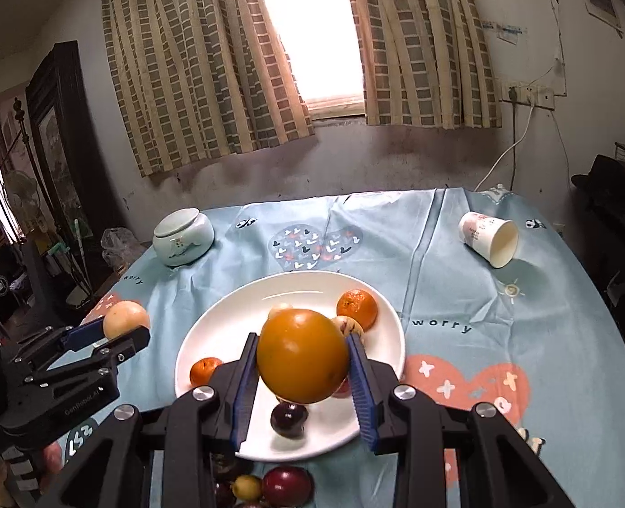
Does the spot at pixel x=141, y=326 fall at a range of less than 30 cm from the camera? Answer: Yes.
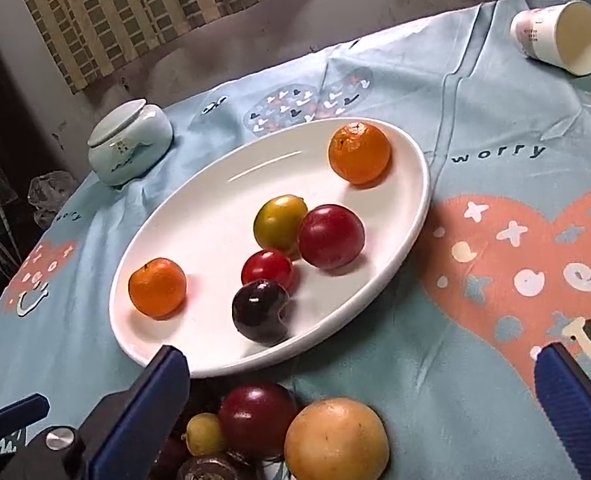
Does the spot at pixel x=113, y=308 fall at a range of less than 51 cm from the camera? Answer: Yes.
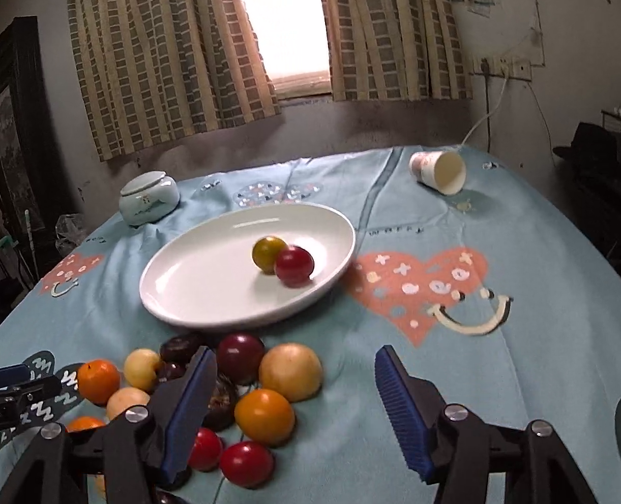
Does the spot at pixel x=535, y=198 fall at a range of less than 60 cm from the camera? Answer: Yes.
